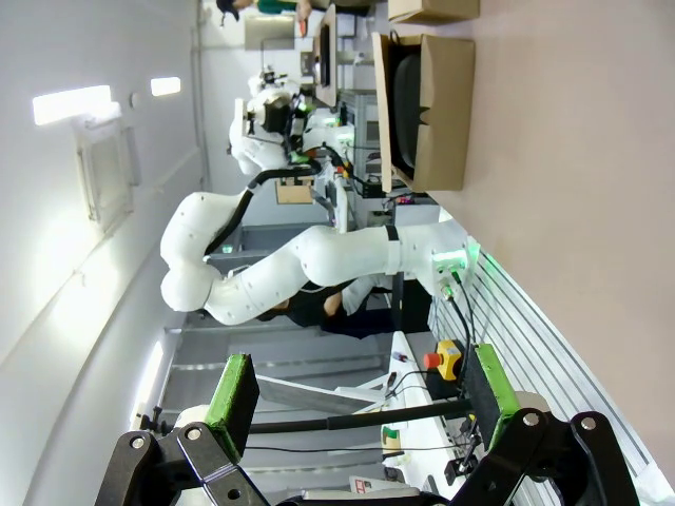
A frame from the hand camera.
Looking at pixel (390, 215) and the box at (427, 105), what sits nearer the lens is the box at (427, 105).
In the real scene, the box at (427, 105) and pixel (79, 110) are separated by 2.53 m, point to point.
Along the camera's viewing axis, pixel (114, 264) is 2.59 m out.
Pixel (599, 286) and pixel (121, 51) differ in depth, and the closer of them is pixel (599, 286).
